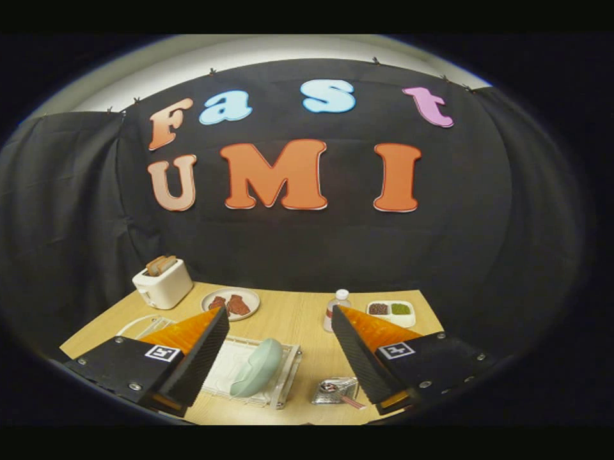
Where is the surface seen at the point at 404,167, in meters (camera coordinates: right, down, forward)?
(0.337, -0.241, 0.630)

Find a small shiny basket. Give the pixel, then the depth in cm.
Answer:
(333, 391), 31.7 cm

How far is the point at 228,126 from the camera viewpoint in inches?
25.09

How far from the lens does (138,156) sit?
70.9 centimetres

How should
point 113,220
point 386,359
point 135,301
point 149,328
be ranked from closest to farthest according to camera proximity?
point 386,359 < point 149,328 < point 135,301 < point 113,220

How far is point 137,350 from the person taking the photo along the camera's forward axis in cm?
5.8

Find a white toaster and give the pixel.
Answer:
(163, 285)

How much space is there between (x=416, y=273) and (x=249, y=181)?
75.6 centimetres

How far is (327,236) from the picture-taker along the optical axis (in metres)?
0.73

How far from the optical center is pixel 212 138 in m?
0.66

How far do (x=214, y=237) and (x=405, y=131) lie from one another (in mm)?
863

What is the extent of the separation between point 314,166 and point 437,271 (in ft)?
2.19

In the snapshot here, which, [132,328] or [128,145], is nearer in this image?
[132,328]

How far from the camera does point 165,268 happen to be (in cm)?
58.2

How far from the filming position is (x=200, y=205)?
75.7cm

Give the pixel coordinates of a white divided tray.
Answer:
(391,312)

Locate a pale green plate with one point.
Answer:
(258, 367)

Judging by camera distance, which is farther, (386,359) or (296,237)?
(296,237)

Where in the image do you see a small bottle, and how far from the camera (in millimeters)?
[342,296], 476 millimeters

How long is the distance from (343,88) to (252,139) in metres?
0.39

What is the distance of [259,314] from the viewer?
0.61 m

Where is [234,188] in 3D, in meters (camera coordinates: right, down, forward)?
(-0.259, -0.175, 0.715)

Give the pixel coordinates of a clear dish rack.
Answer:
(286, 377)
